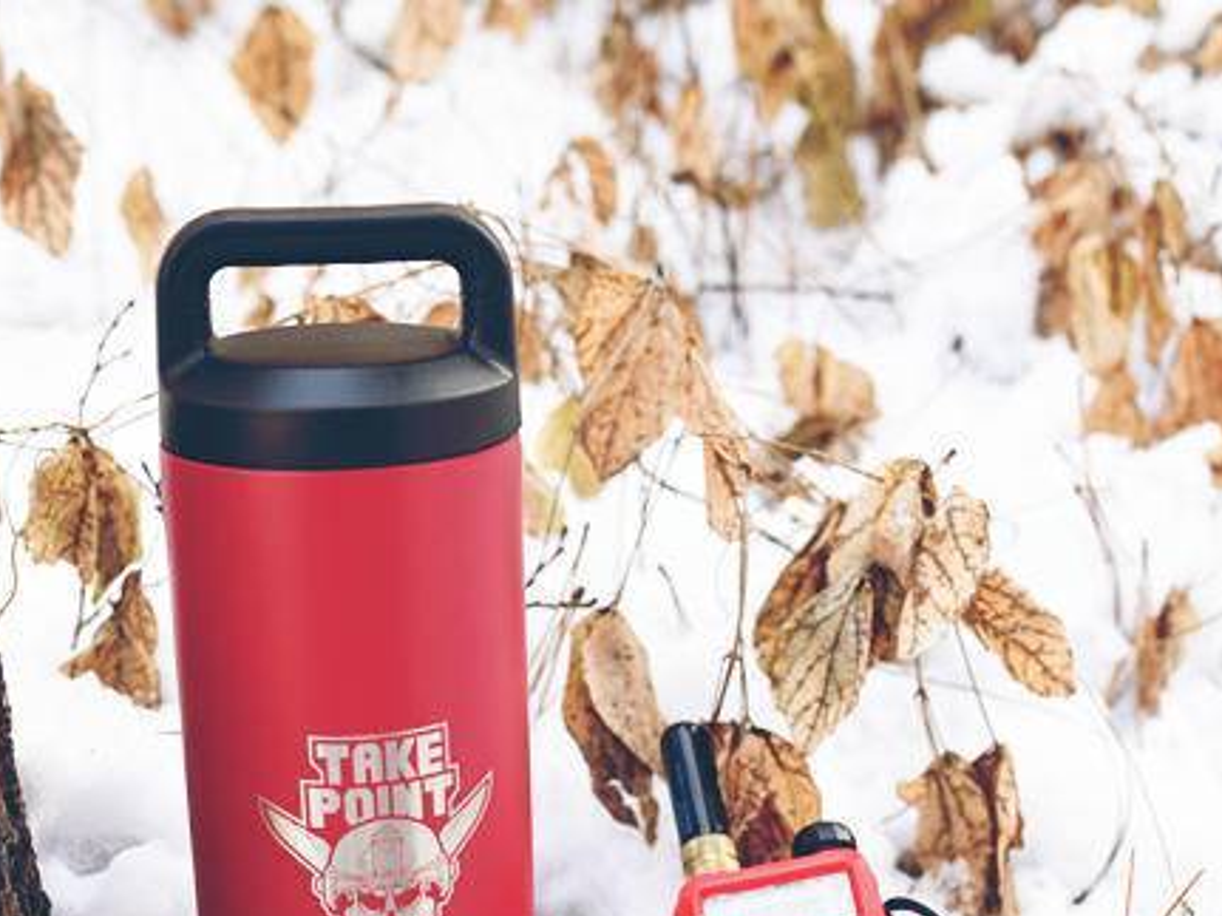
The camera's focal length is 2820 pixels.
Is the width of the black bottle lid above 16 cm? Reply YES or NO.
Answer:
NO
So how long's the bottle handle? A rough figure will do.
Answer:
approx. 7 cm
